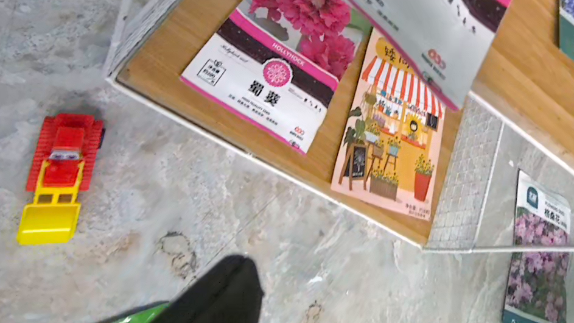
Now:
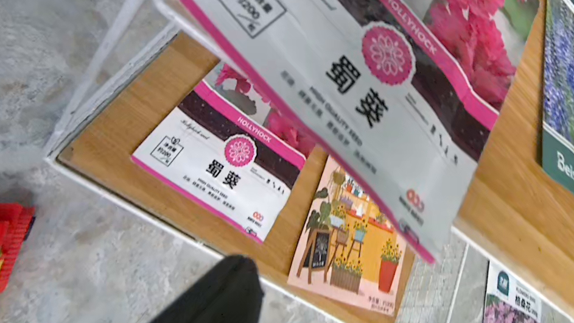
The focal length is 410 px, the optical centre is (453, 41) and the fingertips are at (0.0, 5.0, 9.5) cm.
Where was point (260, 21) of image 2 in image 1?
out of view
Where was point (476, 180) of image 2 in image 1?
[494, 50]
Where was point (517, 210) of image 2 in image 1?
[535, 82]
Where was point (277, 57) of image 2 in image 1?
out of view
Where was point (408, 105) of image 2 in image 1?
out of view
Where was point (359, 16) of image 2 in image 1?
out of view
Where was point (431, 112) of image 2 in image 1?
out of view
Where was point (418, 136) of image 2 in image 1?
[436, 3]
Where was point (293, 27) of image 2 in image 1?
out of view
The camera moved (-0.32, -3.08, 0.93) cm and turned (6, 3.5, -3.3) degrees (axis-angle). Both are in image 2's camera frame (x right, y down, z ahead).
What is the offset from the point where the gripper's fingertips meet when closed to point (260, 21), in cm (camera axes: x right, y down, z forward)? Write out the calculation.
Match in image 1: out of view, so can't triangulate
Depth ≈ 12.5 cm
Right of the camera = (x - centre x) * depth / focal length = (260 - 453) * 12.5 / 410 = -5.9 cm
Down from the camera = (y - centre y) * depth / focal length = (21 - 41) * 12.5 / 410 = -0.6 cm
From the fingertips = (right, down, depth) - fingertips = (-5.9, -0.6, 12.5) - (0.0, 5.0, 9.5) = (-5.9, -5.6, 3.0) cm
Would the fingertips close on that exact spot? no
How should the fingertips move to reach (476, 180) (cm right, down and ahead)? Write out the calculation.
Match in image 1: (494, 50)
Lens distortion: small, but non-square pixels can throw off triangulation
Depth ≈ 17.3 cm
Right of the camera ≈ 1.0 cm
Down from the camera ≈ 5.5 cm
From the fingertips = (right, down, depth) - fingertips = (1.0, 5.5, 17.3) - (0.0, 5.0, 9.5) = (1.0, 0.5, 7.8) cm
Would the fingertips close on that exact spot? no
